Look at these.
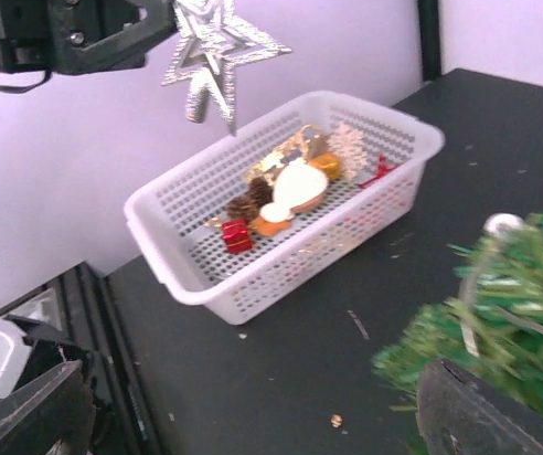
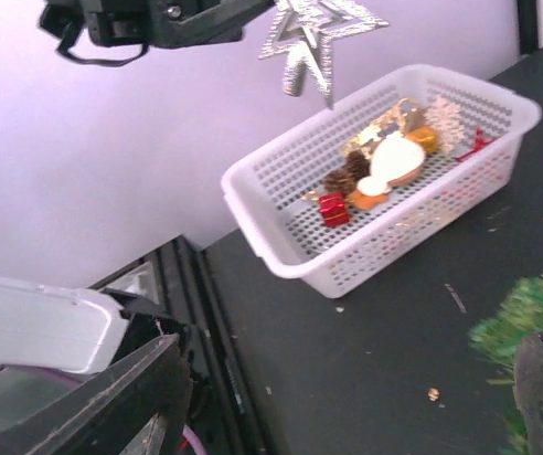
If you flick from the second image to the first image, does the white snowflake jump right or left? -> left
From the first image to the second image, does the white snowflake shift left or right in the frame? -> right
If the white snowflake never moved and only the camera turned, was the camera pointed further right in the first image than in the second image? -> yes
